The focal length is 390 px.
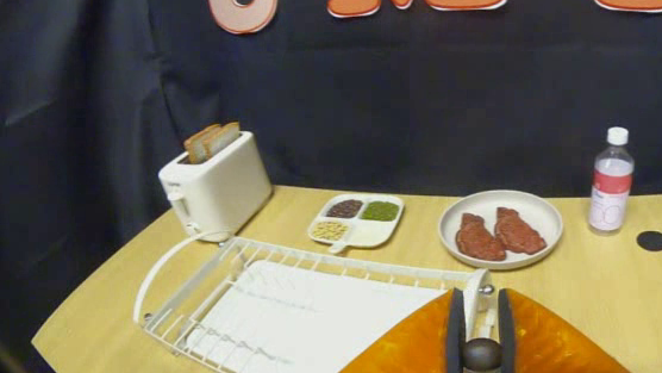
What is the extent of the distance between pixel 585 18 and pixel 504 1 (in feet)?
0.453

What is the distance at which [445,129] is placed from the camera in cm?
70.0

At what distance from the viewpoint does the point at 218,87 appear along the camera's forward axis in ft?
3.192

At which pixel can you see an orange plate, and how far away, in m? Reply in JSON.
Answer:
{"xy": [401, 359], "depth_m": 0.099}

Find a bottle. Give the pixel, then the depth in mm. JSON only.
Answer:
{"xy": [612, 181], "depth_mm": 420}

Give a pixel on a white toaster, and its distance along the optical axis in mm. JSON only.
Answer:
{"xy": [218, 184], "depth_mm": 668}

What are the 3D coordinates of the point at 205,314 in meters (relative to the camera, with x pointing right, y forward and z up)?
(-0.199, 0.526, -0.211)

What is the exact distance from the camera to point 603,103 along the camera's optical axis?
1.690 ft

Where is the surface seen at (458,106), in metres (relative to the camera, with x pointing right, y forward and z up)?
(0.227, 0.661, 0.165)

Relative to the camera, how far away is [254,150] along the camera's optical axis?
2.498 ft

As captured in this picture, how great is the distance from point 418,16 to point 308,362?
2.058ft

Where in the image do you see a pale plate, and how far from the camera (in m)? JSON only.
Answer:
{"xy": [453, 216], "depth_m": 0.607}

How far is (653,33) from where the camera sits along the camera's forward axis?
405 mm

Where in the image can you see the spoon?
(482,356)

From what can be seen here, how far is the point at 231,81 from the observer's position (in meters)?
0.935

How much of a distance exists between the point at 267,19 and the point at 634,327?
899mm

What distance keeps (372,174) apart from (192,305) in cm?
49.9

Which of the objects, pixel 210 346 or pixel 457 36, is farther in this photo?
pixel 457 36

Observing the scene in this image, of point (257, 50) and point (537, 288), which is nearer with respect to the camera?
point (537, 288)

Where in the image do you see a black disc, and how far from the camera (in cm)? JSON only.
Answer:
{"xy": [653, 242], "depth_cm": 41.3}

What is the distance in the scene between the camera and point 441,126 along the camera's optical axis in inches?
27.68

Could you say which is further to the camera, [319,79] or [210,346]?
[319,79]

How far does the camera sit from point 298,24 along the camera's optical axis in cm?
74.5
